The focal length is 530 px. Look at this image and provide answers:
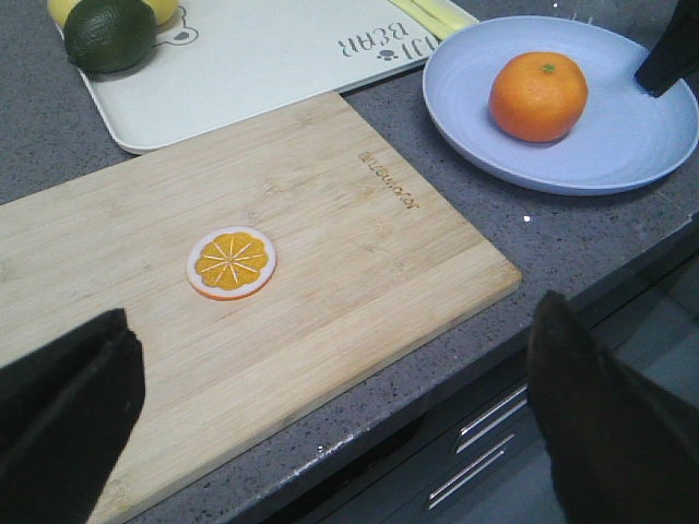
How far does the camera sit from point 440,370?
0.316 metres

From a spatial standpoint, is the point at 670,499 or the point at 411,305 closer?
the point at 670,499

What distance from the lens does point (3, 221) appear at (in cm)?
36.8

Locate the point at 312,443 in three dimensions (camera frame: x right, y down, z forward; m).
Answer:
(-0.020, 0.110, 0.287)

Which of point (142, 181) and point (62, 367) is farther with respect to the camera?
point (142, 181)

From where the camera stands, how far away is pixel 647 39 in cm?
56.0

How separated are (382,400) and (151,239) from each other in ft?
0.610

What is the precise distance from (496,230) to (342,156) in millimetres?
129

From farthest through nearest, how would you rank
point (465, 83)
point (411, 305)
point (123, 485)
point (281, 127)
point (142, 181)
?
1. point (465, 83)
2. point (281, 127)
3. point (142, 181)
4. point (411, 305)
5. point (123, 485)

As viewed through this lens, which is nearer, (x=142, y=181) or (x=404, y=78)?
(x=142, y=181)

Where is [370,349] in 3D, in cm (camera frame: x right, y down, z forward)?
(1.2, 6.6, 31.3)

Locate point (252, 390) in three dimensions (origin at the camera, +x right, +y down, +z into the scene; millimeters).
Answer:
(-54, 84, 296)

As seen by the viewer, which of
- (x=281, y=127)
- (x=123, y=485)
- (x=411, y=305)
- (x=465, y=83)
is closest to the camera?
(x=123, y=485)

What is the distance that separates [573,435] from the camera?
0.086 m

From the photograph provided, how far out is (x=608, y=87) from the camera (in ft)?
1.614

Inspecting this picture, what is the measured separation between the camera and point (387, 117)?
0.474 metres

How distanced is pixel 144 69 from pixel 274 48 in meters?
0.126

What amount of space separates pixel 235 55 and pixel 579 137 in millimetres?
329

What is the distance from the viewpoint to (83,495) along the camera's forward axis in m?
0.080

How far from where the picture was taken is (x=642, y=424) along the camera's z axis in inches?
2.82

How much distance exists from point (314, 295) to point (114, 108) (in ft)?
0.895

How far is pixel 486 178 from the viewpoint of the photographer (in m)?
0.424

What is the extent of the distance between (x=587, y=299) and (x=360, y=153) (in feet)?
0.638
